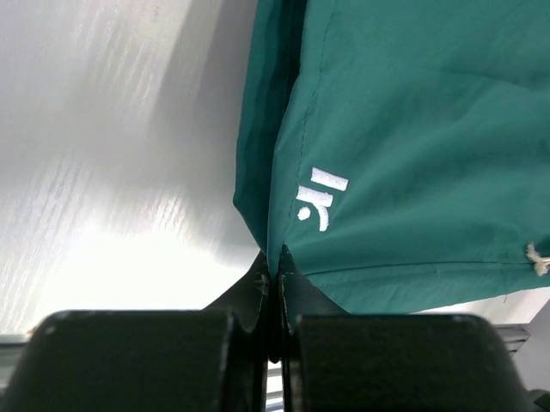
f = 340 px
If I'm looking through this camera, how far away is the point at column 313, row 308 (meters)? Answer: Its depth is about 0.077 m.
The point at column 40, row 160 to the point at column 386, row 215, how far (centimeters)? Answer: 19.2 cm
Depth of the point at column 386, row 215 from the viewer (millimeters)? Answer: That's 223 mm.
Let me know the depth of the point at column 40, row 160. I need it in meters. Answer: Around 0.123 m.
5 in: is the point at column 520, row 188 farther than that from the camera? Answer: yep
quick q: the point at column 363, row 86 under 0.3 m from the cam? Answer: yep
